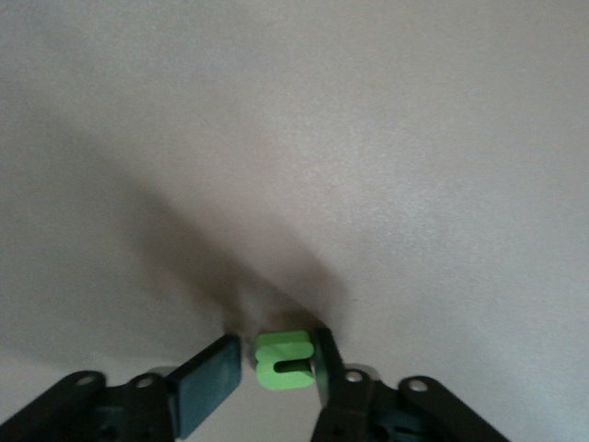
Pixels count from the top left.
- Let's figure out how wide the small green letter is. Give it in m. Return JSON.
- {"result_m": 0.022}
